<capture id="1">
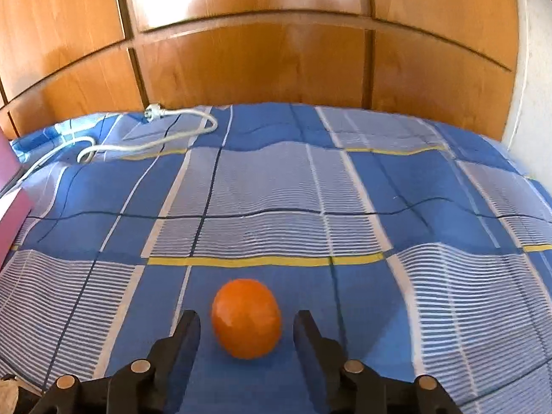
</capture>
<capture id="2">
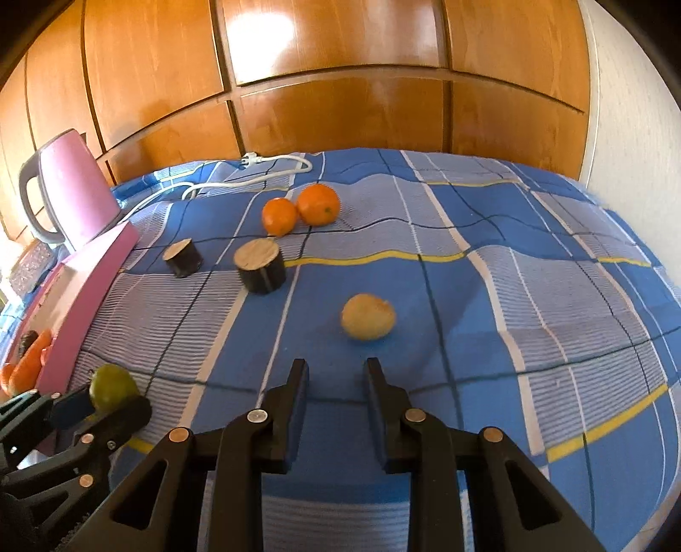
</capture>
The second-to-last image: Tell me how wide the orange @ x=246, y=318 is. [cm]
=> Approx. 3.3 cm.
